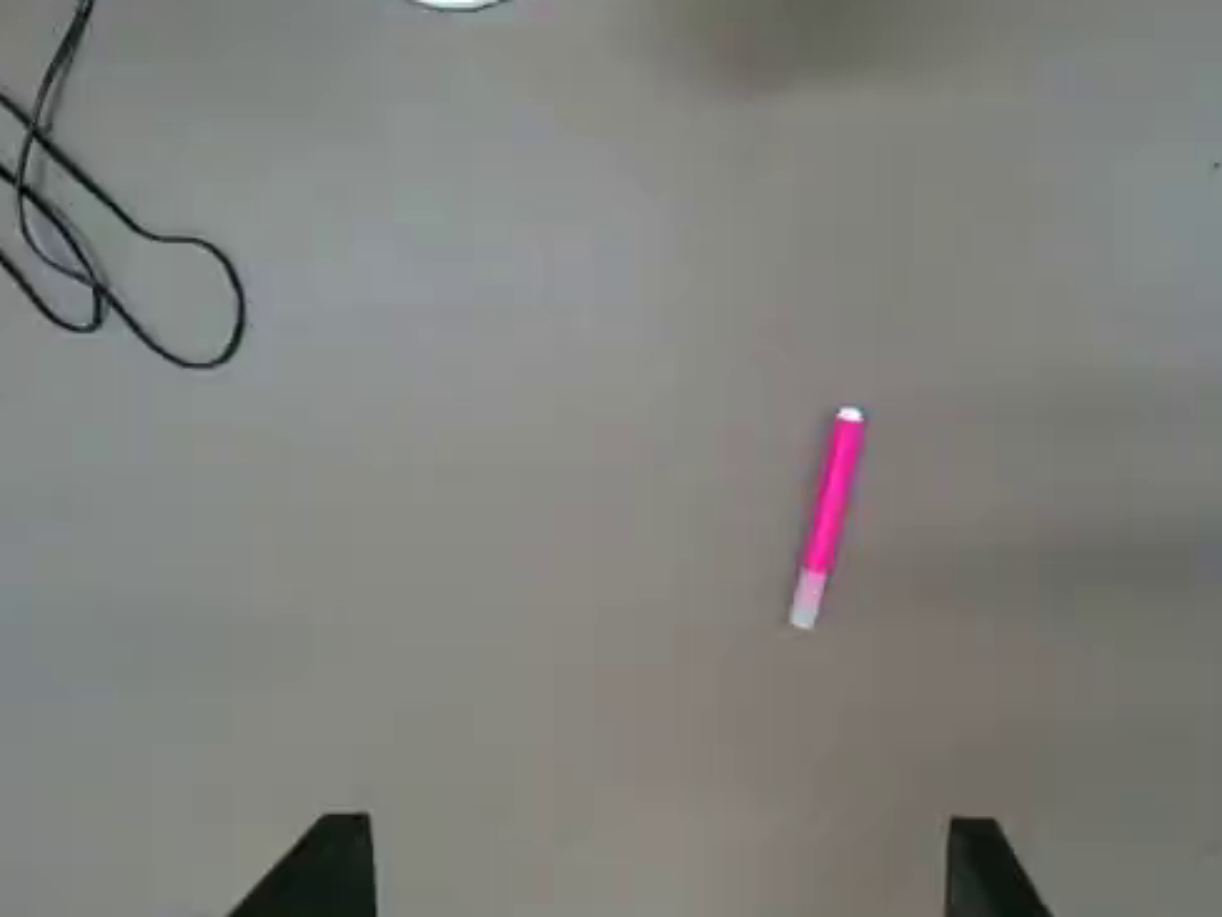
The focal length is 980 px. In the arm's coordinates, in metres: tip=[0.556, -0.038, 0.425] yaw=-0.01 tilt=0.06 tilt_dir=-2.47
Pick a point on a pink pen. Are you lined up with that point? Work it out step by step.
Pink pen: pixel (822, 547)
Going straight down, the gripper lands at: (751, 484)
Offset right in the picture ≈ 0.042 m
Offset up in the picture ≈ -0.036 m
Picture right, in the arm's axes = (cos(yaw), sin(yaw)) = (cos(-0.01), sin(-0.01)) = (1.000, -0.010)
Picture up, in the arm's axes = (-sin(yaw), cos(yaw)) = (0.010, 1.000)
Move = offset right * picture right + offset up * picture up = 0.042 * (1.000, -0.010) + (-0.036) * (0.010, 1.000) = (0.042, -0.036) m
Goal = tip + move = (0.556, -0.038) + (0.042, -0.036) = (0.598, -0.074) m
Distance to move = sqrt(0.042^2 + (-0.036)^2) = 0.055 m
Lined up (within 0.02 m)? 0.055 >= 0.02, so no
